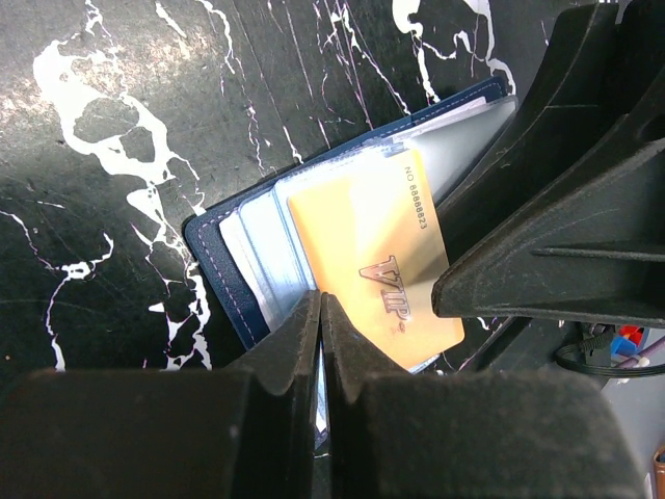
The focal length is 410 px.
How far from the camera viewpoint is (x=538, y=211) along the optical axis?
0.125 metres

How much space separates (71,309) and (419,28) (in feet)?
0.559

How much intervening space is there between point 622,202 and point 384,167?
0.251ft

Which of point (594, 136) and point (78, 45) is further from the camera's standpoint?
point (594, 136)

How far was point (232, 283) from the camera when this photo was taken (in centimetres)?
14.0

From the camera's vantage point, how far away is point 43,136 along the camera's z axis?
106 mm

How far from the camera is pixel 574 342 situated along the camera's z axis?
0.305 meters

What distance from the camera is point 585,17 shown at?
148 mm

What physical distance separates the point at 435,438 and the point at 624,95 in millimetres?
170

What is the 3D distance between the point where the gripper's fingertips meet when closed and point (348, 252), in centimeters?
2.1

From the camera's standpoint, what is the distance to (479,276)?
0.428 feet

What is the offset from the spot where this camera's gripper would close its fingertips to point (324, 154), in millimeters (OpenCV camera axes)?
(2, -56, 6)

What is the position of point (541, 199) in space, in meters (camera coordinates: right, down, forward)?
(0.069, -0.017, 0.128)

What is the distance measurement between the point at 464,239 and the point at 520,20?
133 mm

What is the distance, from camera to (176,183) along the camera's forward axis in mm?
127

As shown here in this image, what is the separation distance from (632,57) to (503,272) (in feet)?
0.306

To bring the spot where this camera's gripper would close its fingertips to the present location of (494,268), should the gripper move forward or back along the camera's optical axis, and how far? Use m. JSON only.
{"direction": "back", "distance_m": 0.019}

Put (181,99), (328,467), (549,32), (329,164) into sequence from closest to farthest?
(328,467) → (181,99) → (329,164) → (549,32)

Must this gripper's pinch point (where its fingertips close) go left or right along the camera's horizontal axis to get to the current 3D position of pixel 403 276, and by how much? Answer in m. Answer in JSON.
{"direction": "right", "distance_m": 0.033}

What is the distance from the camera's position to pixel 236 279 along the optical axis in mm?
140

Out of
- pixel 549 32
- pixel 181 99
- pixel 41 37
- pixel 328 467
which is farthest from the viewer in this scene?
pixel 549 32

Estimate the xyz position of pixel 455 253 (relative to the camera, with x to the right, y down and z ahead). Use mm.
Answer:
(54, 0, 169)

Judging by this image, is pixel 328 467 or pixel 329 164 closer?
pixel 328 467

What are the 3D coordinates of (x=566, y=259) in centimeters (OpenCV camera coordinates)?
(7.9, 0.2, 13.2)

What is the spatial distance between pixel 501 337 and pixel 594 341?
11.2 centimetres

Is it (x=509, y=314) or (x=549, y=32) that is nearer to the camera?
(x=509, y=314)

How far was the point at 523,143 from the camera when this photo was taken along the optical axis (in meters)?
0.157
